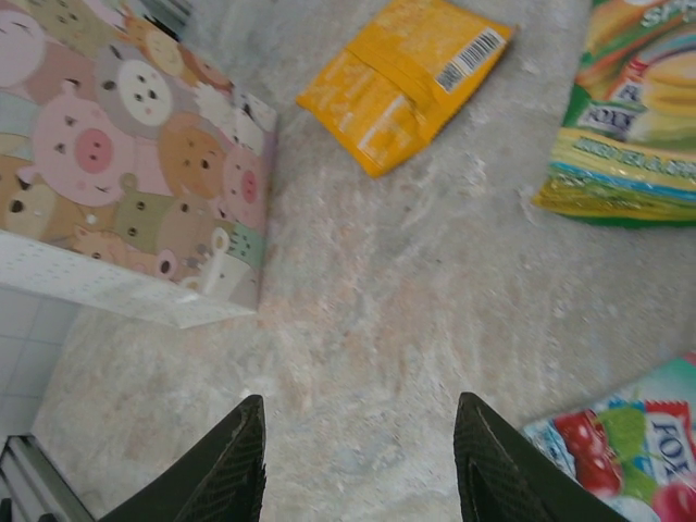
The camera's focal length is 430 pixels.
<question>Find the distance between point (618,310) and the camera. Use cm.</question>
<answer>19.4 centimeters</answer>
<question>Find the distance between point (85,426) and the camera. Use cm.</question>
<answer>48.3 centimeters</answer>
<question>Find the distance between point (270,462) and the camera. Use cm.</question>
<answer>29.5 centimeters</answer>
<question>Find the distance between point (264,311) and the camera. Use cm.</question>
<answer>34.9 centimeters</answer>
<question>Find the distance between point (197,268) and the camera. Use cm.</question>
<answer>30.8 centimeters</answer>
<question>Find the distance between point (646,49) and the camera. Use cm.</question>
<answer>19.6 centimeters</answer>
